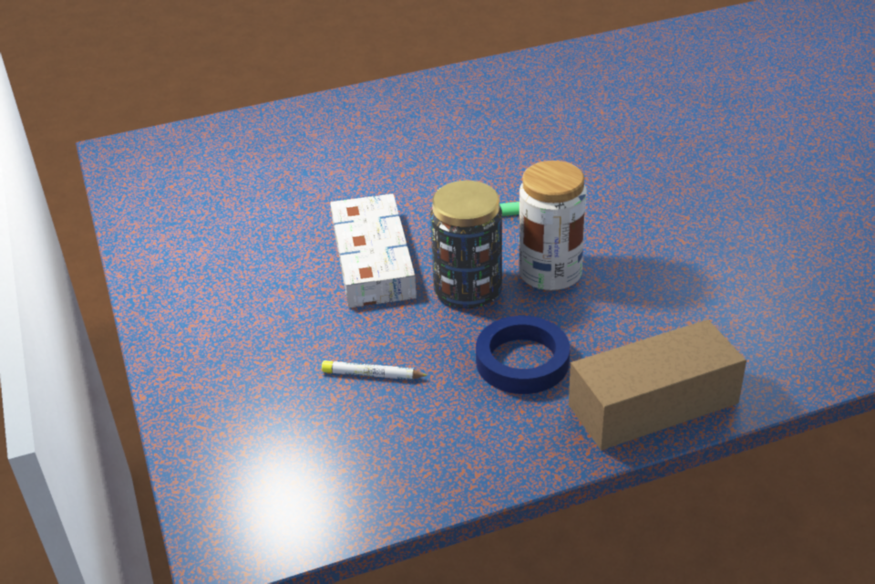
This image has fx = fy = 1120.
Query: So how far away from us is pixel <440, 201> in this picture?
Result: 1.32 m
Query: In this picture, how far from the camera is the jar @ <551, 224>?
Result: 1.33 m
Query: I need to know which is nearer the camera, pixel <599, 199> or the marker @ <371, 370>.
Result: the marker @ <371, 370>
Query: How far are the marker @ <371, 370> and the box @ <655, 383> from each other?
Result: 0.32 m
